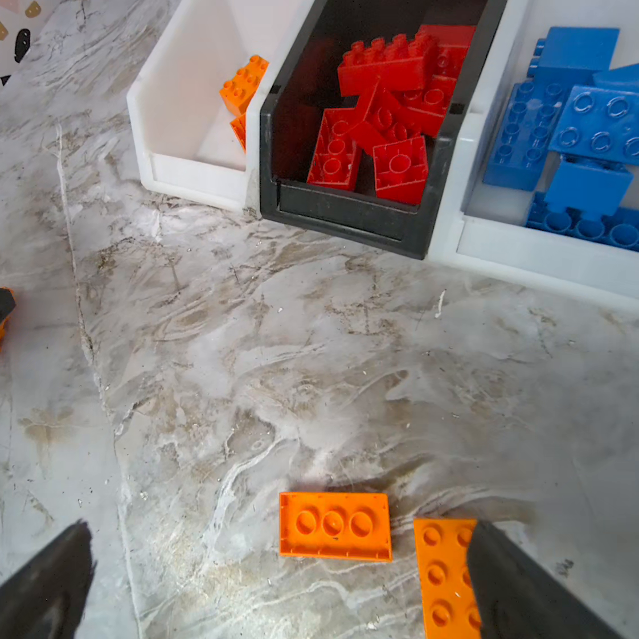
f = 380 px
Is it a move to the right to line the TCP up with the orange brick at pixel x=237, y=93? no
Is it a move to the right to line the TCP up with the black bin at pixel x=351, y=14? yes
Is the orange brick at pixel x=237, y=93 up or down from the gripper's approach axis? up
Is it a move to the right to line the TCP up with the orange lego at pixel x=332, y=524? yes
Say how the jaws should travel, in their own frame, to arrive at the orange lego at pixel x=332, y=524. 0.032 m to the right; 0.110 m down; 0.088 m forward
